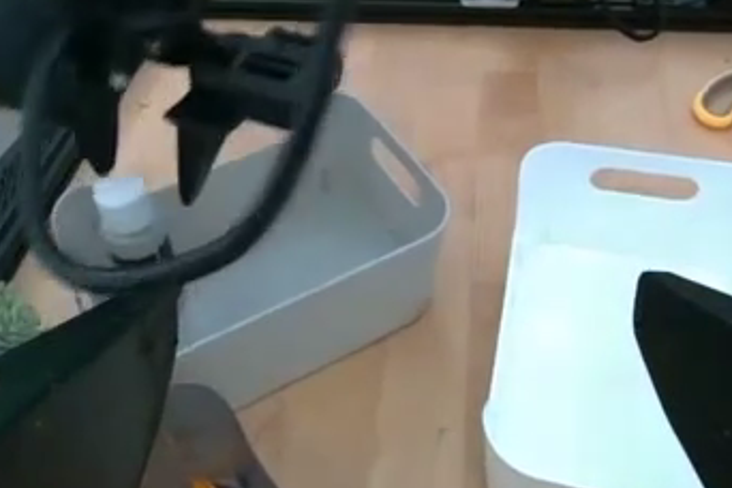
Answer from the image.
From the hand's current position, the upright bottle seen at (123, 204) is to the left.
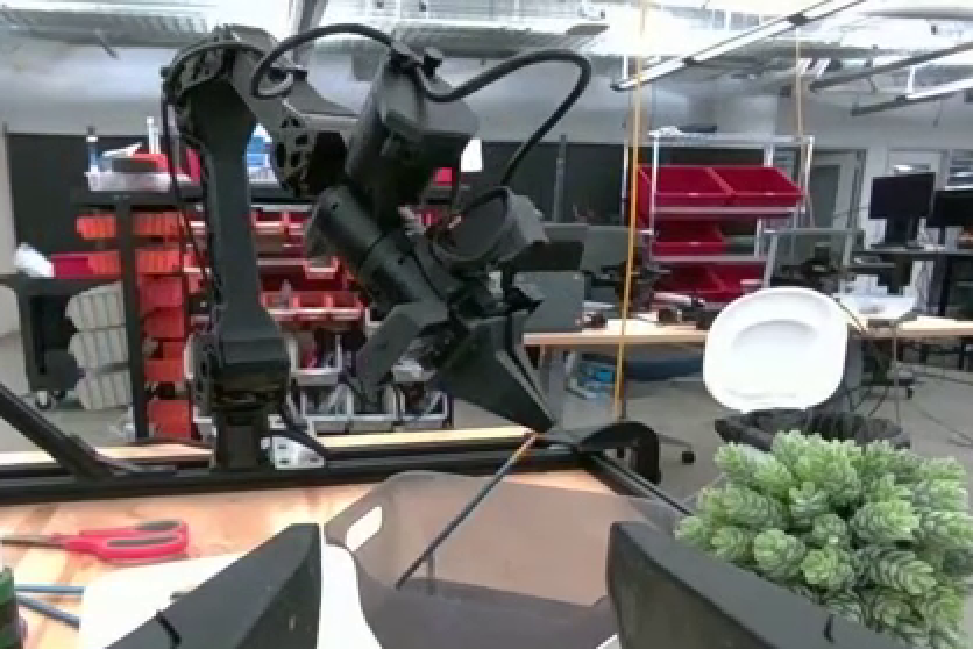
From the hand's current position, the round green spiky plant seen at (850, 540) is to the right.
